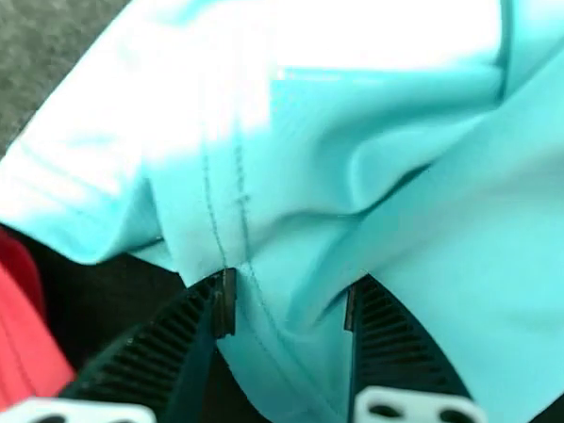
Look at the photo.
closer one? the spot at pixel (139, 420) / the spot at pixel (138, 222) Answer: The spot at pixel (139, 420)
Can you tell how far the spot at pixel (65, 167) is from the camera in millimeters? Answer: About 112 mm
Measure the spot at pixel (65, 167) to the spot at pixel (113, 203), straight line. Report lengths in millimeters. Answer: About 15 mm
